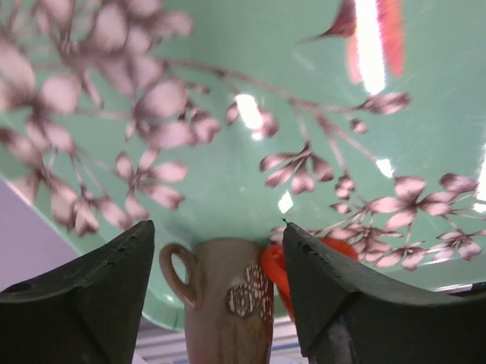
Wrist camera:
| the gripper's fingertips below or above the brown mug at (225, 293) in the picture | above |
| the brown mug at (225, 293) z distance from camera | 21 centimetres |
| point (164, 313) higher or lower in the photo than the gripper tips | lower |
